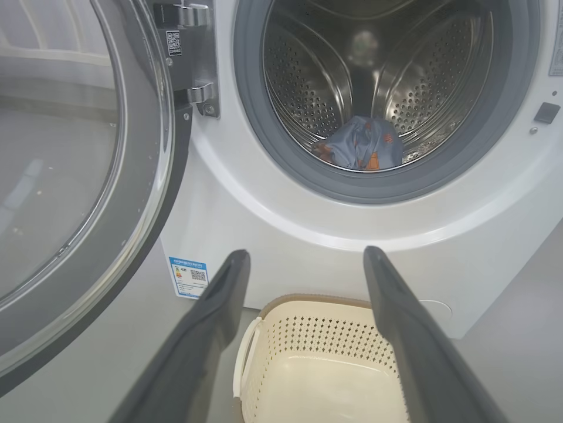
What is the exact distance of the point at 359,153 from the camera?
0.501 meters

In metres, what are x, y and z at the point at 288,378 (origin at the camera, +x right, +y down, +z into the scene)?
(0.014, 0.289, 0.503)

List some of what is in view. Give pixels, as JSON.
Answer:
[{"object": "open door", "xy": [27, 205]}]

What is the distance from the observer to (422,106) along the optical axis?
609 millimetres

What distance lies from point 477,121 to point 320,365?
469mm

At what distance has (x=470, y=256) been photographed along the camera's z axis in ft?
1.345

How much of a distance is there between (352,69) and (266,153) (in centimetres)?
36.0

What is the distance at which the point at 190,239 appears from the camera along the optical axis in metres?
0.485

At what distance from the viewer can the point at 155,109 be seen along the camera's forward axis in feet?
0.861

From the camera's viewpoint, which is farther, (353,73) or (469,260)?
(353,73)

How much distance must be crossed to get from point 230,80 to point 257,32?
2.42 inches

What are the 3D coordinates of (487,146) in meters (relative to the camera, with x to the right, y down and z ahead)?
(0.255, -0.080, 0.327)

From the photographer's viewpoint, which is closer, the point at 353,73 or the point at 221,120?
the point at 221,120

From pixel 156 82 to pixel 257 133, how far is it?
13.9 cm

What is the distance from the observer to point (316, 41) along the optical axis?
22.06 inches

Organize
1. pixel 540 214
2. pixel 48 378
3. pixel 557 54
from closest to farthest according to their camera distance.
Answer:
pixel 557 54 → pixel 540 214 → pixel 48 378

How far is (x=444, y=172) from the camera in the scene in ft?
1.187

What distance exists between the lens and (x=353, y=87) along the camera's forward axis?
62.2cm
